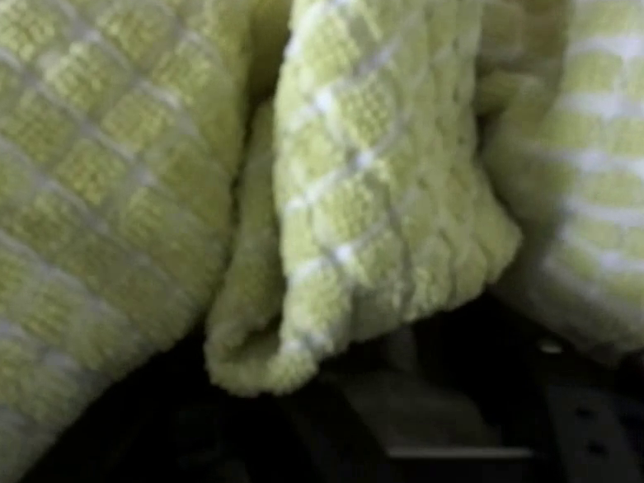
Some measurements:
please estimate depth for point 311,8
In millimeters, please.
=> Depth: 89 mm.
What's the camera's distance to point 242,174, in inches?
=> It's roughly 3.9 in from the lens.
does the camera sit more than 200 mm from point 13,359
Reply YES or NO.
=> NO
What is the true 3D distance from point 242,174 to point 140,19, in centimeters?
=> It comes to 2.8 cm.
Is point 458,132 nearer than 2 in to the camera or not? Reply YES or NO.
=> NO
